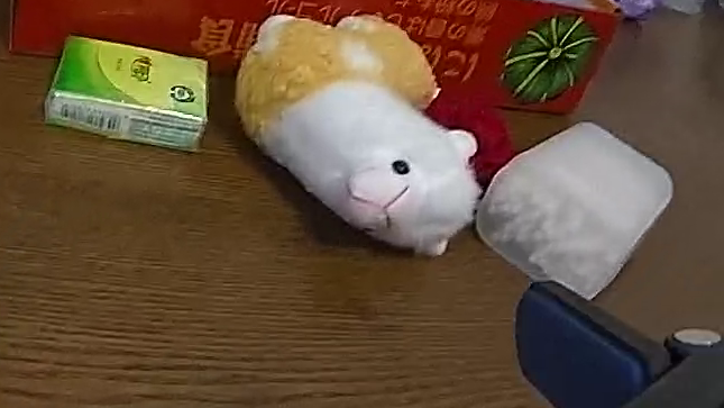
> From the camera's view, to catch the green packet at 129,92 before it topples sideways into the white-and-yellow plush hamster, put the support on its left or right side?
right
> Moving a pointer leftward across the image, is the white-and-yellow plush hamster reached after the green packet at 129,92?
no
